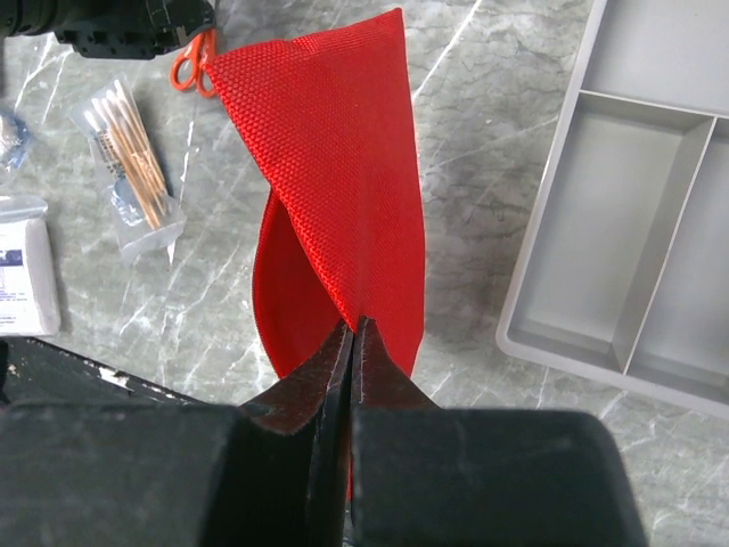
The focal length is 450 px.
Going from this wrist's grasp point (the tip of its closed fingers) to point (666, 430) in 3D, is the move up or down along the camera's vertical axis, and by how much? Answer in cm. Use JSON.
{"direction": "down", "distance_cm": 8.0}

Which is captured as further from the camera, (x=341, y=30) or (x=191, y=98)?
(x=191, y=98)

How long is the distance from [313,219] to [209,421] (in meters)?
0.085

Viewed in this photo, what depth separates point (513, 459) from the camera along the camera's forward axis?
0.103 feet

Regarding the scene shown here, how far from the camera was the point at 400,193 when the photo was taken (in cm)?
16.6

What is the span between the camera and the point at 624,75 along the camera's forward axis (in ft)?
0.838

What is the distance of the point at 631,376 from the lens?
24.4cm

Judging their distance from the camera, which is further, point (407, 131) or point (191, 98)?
point (191, 98)

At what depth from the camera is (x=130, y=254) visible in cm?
35.1

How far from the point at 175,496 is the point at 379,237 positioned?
125 millimetres

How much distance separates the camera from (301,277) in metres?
0.189

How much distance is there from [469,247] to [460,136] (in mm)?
71

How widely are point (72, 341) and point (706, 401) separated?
1.523 feet

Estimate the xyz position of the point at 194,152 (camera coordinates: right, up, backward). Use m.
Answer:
(-0.134, 0.089, -0.334)

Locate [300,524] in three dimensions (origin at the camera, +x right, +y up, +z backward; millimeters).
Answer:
(-10, -34, -59)

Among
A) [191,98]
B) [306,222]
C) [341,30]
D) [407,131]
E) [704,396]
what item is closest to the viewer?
[306,222]

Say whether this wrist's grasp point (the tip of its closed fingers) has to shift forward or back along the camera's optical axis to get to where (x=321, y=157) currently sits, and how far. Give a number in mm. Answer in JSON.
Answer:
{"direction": "back", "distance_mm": 30}

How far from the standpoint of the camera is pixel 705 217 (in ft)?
0.834

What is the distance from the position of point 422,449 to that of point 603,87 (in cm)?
28.8

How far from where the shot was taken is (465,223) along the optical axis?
0.290 metres

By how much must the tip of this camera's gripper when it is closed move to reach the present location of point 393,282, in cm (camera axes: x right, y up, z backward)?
(1.3, 1.5, -1.5)

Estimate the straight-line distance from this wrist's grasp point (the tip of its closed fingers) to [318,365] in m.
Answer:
0.049

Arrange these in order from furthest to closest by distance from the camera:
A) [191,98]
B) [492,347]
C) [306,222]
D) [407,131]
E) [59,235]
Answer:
[59,235] > [191,98] > [492,347] > [407,131] > [306,222]

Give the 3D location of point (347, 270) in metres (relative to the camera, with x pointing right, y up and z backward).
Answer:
(-0.007, 0.000, -0.125)

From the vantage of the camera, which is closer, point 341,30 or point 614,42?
point 341,30

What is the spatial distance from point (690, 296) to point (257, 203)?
0.286 meters

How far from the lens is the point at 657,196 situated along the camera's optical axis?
0.848 feet
